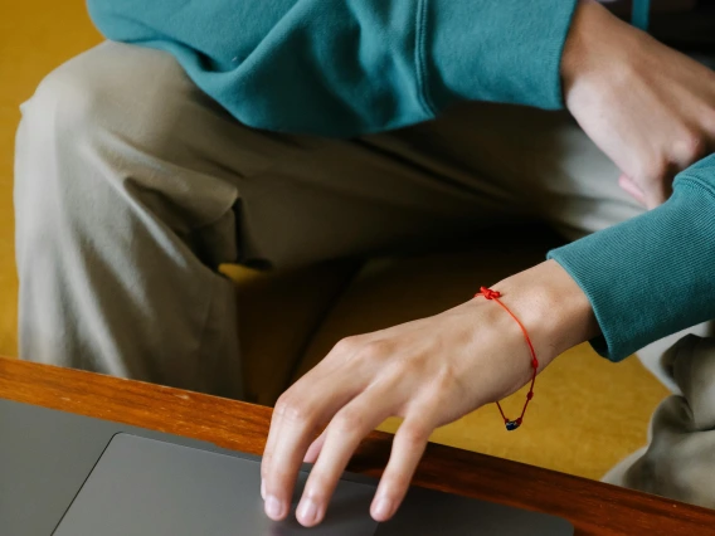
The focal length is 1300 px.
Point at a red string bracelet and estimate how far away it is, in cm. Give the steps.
Pixel: (531, 350)
Edge pixels: (500, 292), (520, 425)
Size in pixels = √((520 − 500)² + (425 − 292)²) = 134 px
Physical size ≈ 8.0 cm
Distance from the camera = focal length × physical size ÷ size in pixels = 1300 × 8.0 ÷ 134 = 77.6 cm
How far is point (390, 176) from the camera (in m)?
1.081
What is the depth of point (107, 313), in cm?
93.1
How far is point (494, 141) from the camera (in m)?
1.042
